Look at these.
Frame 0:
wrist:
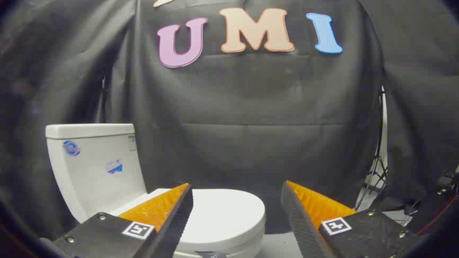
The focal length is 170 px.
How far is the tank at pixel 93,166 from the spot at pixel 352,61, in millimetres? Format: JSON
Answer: {"result_mm": 1250}
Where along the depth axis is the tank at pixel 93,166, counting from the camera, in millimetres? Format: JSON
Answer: {"result_mm": 386}
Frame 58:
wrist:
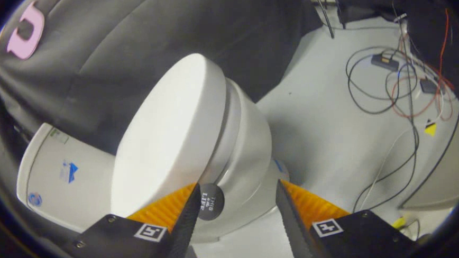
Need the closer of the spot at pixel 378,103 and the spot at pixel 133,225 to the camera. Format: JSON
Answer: {"result": "spot at pixel 133,225"}
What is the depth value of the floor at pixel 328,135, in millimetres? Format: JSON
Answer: {"result_mm": 479}
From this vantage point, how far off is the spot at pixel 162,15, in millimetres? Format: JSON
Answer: {"result_mm": 443}
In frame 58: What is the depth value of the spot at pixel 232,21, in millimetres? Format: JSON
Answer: {"result_mm": 534}
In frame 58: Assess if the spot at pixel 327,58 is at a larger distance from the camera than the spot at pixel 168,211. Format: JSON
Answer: {"result": true}
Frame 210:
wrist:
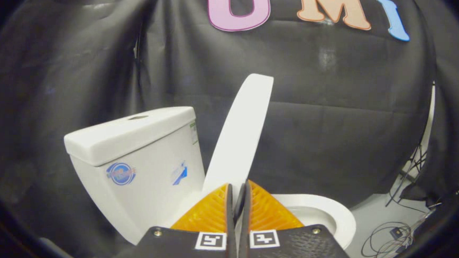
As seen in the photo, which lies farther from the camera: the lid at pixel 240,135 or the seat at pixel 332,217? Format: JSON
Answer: {"result": "seat"}
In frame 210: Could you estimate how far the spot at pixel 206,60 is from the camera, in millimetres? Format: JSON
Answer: {"result_mm": 709}
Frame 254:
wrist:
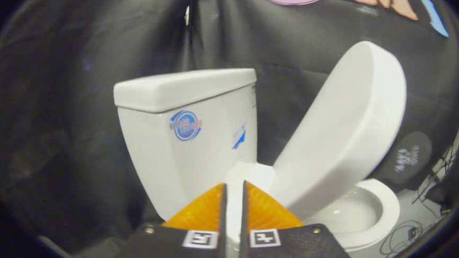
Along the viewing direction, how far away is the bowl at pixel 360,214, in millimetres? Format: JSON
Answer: {"result_mm": 315}
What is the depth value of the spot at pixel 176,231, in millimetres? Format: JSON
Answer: {"result_mm": 72}
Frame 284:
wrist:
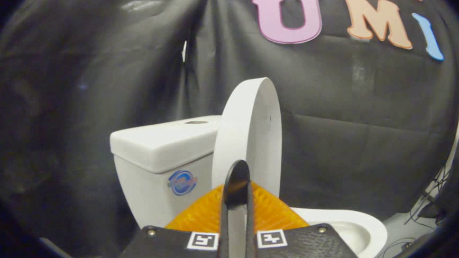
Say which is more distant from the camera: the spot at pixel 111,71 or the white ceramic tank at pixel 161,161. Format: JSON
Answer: {"result": "spot at pixel 111,71"}
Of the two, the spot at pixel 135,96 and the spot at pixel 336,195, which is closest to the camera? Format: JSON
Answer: {"result": "spot at pixel 135,96"}
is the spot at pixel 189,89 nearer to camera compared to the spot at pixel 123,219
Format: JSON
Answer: {"result": false}
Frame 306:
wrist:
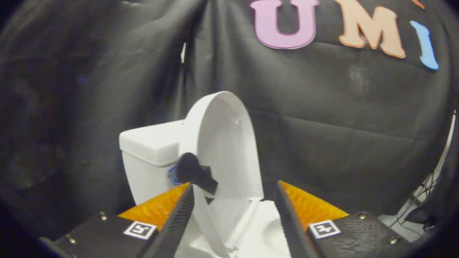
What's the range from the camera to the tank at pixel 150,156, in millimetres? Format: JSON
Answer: {"result_mm": 239}
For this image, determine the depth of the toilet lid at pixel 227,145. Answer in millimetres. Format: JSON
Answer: {"result_mm": 452}
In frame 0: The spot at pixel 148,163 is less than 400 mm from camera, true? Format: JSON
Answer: {"result": false}
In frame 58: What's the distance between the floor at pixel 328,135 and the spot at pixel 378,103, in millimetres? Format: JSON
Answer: {"result_mm": 222}
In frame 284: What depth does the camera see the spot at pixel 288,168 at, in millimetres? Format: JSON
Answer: {"result_mm": 714}
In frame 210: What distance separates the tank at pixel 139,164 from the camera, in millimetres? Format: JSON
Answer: {"result_mm": 258}
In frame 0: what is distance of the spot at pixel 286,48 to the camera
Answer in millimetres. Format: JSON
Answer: {"result_mm": 744}
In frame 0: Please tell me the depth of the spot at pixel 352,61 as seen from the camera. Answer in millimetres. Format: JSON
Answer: {"result_mm": 700}
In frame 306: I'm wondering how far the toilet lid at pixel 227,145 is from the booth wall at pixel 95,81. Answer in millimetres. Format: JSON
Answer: {"result_mm": 470}
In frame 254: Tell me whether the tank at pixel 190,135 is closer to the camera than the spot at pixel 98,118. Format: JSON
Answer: {"result": true}
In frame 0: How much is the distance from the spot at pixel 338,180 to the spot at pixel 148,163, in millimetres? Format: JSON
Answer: {"result_mm": 1058}
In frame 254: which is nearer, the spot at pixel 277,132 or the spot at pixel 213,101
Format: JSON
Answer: {"result": "spot at pixel 213,101"}
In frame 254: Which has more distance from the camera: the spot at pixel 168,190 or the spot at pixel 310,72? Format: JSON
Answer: {"result": "spot at pixel 310,72"}
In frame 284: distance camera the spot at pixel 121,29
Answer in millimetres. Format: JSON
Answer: {"result_mm": 394}
